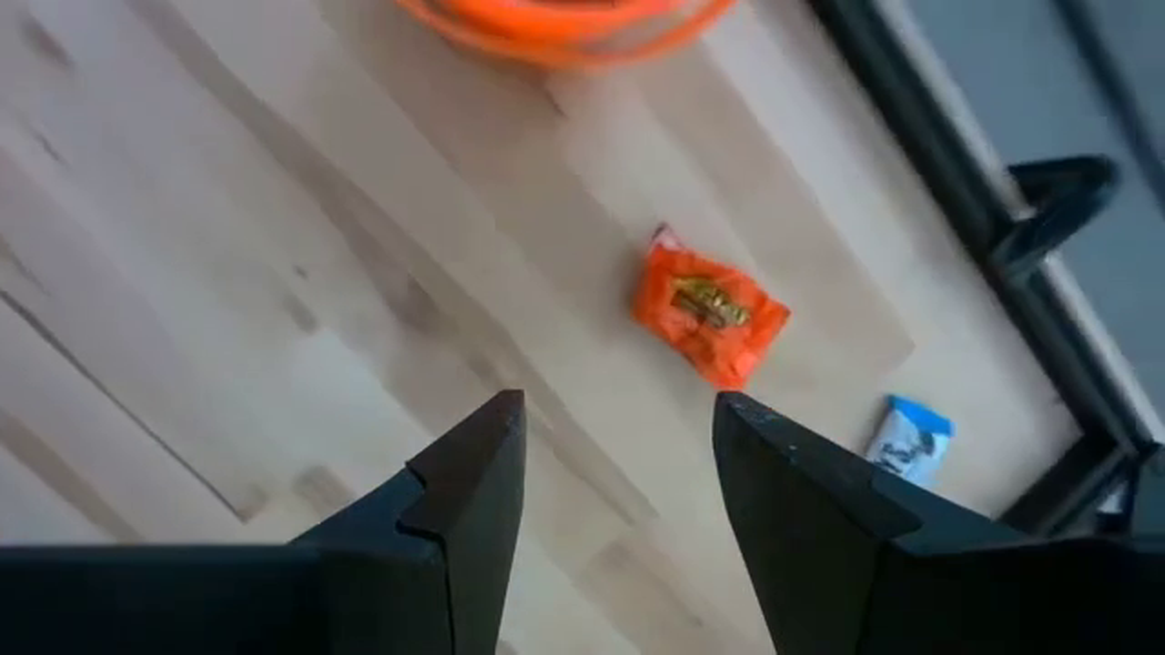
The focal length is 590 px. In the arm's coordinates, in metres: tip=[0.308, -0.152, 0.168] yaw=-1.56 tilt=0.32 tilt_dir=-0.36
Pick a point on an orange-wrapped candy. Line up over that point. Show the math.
Orange-wrapped candy: pixel (709, 312)
Where the gripper would land: (557, 341)
Error right in the image ≈ 0.070 m
Error up in the image ≈ 0.013 m
Image right, in the arm's axes = (cos(yaw), sin(yaw)) = (cos(-1.56), sin(-1.56)) = (0.011, -1.000)
Image up, in the arm's axes = (-sin(yaw), cos(yaw)) = (1.000, 0.011)
Move = error right × image right + error up × image up = 0.070 × (0.011, -1.000) + 0.013 × (1.000, 0.011) = (0.014, -0.070) m
Target = tip + move = (0.308, -0.152) + (0.014, -0.070) = (0.322, -0.222) m
Distance to move = √(0.014² + (-0.070)²) = 0.071 m
Already lined up (within 0.02 m)? 0.071 ≥ 0.02, so no
